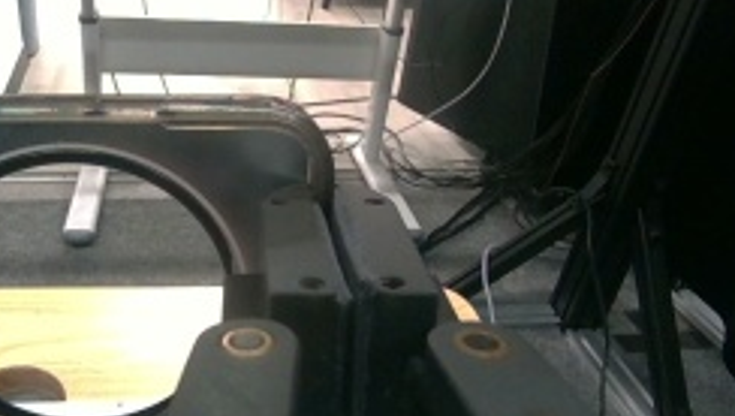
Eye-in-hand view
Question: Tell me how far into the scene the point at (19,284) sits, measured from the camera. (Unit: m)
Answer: 1.217

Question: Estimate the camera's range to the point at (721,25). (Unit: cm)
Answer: 111.3

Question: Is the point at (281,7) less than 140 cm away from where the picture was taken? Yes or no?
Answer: no

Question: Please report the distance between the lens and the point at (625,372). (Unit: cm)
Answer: 132.8

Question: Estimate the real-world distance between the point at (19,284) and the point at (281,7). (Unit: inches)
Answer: 71.2

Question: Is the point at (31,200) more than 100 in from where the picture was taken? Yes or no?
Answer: no

